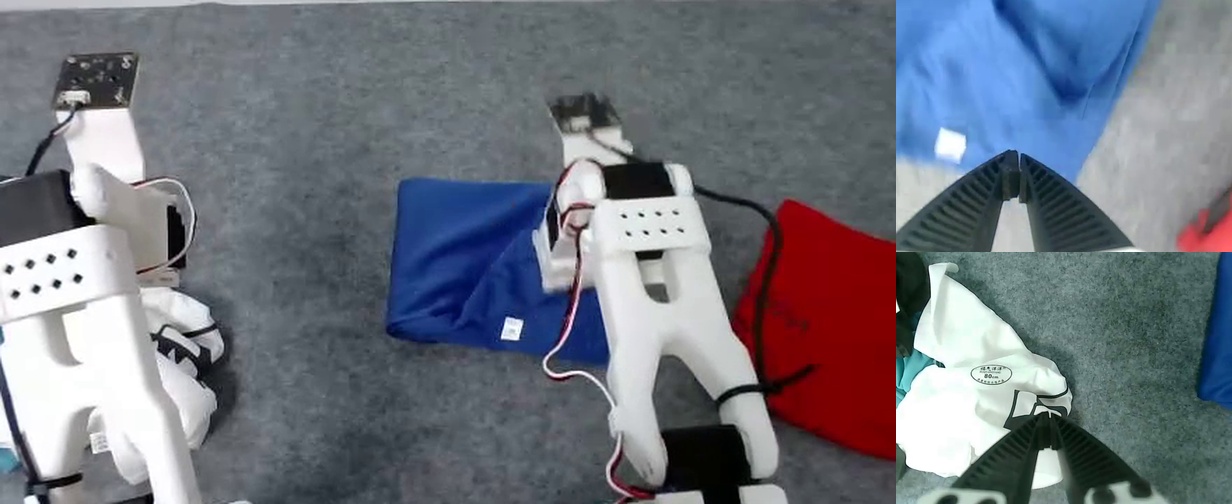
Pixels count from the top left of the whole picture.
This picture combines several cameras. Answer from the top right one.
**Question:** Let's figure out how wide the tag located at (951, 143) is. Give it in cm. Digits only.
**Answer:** 1.7

